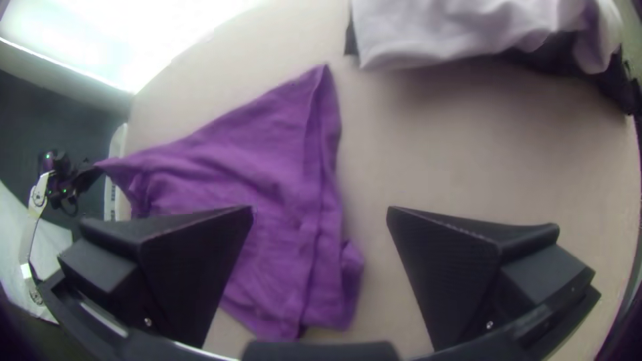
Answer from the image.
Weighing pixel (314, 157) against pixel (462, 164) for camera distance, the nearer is pixel (462, 164).
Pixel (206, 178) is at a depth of 28.5 cm.
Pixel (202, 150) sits 30.2 cm from the camera.
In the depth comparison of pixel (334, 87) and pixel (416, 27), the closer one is pixel (416, 27).
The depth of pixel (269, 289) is 20.6 cm.
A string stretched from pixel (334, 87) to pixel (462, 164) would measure 14.2 cm.
